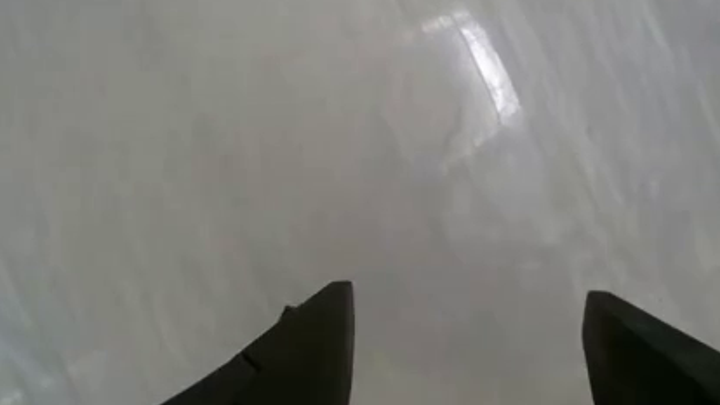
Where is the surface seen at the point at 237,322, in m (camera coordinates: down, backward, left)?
(0.034, -0.162, 0.034)

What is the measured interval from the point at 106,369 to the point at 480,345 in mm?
106

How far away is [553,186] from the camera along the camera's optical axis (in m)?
0.159

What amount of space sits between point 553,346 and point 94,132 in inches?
5.69

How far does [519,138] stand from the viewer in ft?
0.524

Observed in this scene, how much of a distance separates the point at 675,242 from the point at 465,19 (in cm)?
9.1

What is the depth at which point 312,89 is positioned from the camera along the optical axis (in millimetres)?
163

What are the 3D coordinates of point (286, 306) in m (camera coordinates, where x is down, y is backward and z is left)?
(0.029, -0.158, 0.020)

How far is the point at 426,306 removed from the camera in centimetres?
16.0

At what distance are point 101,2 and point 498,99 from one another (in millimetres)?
115

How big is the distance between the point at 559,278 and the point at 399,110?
0.068m

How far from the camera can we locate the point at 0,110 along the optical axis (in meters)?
0.167

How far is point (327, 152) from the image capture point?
162mm

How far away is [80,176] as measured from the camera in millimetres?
165

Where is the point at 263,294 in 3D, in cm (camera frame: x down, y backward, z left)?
(2.6, -16.2, 2.7)

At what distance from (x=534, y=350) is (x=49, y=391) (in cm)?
13.8

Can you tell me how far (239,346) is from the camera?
162 mm

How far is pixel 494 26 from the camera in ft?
0.527
